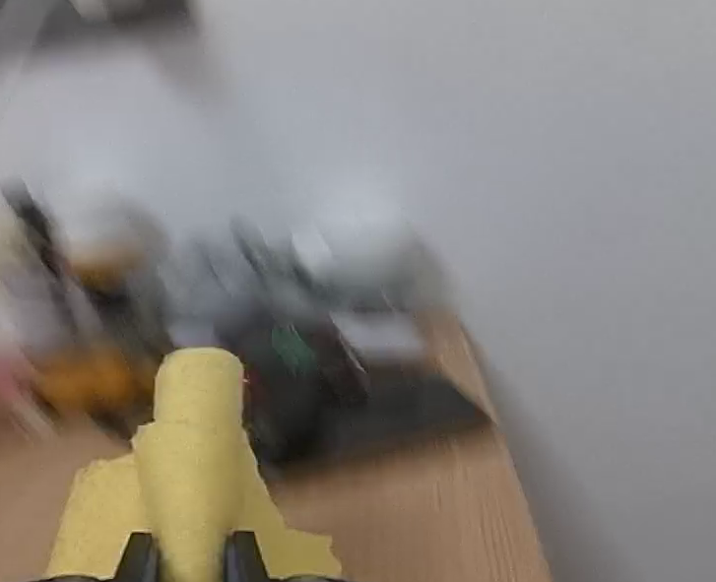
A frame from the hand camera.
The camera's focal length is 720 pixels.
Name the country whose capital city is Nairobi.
Nairobi is the capital of Kenya.
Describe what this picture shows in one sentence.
A motion-blurred view shows a yellow, tape-like covered shape between dark gripper tips at the bottom, with a cluttered wooden surface and a pale grey wall behind it.
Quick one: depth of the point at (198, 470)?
144 mm
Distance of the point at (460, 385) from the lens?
391 mm
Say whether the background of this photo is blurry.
Yes, the background is heavily blurred.
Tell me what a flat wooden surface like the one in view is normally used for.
It is normally used for putting things on or working at.
